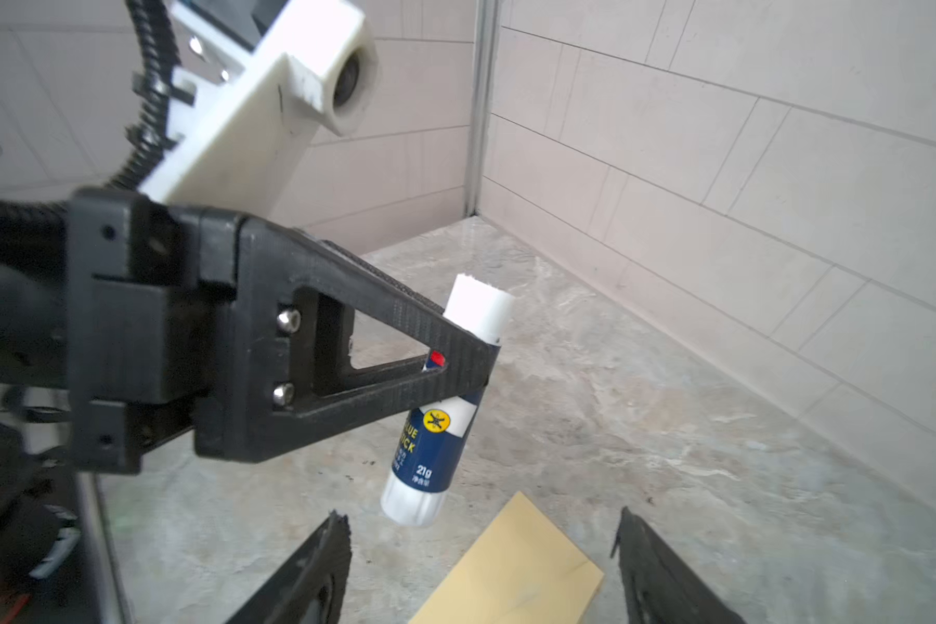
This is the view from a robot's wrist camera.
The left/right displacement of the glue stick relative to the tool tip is 1.4 cm to the left.
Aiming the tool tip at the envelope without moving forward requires 4.2 cm to the right and 25.7 cm down.
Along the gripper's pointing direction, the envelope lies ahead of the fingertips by 14.1 cm.
